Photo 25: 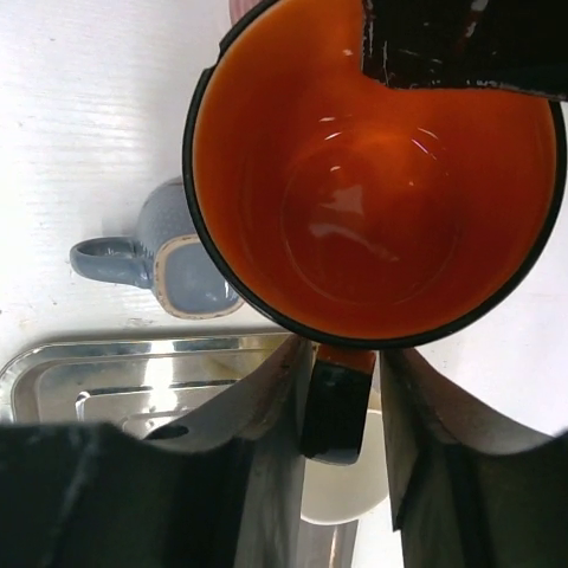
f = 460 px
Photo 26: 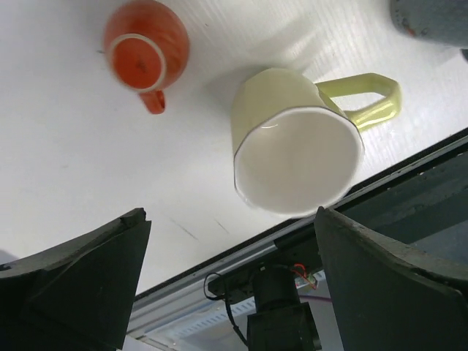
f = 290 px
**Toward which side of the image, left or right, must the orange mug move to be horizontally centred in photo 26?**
right

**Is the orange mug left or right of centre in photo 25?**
right

